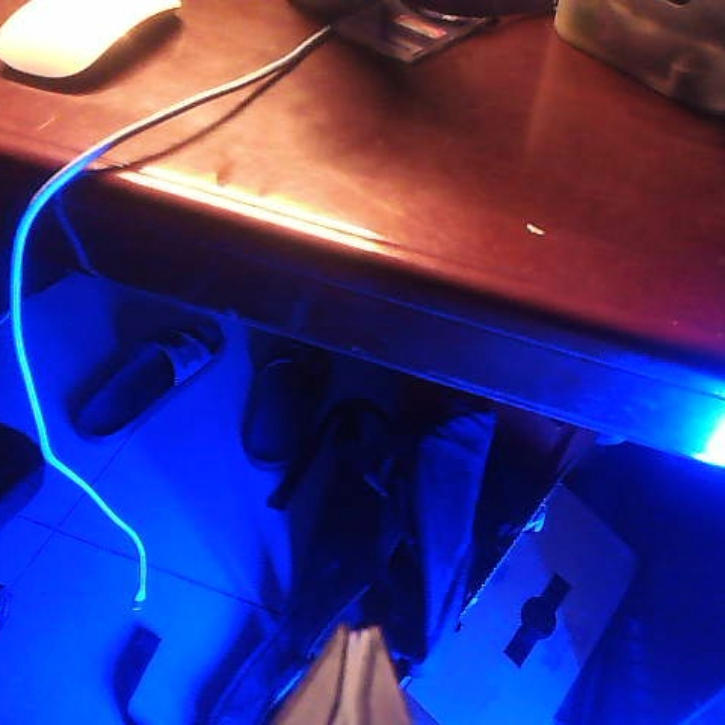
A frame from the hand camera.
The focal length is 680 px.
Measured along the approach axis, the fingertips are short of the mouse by 32.4 cm.
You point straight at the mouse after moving 18.6 cm to the left and 5.5 cm up.
